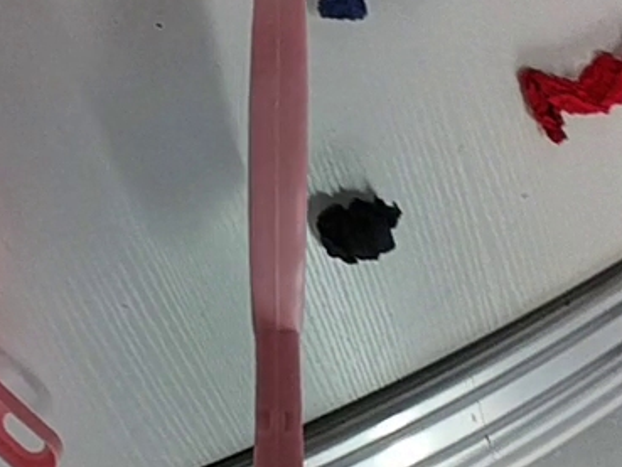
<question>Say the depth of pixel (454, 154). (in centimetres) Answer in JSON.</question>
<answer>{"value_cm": 29.5}</answer>
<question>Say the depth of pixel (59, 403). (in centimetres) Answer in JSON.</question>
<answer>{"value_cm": 27.3}</answer>
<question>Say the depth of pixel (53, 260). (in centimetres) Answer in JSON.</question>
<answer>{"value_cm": 25.8}</answer>
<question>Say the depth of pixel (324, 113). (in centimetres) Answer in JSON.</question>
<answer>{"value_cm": 27.4}</answer>
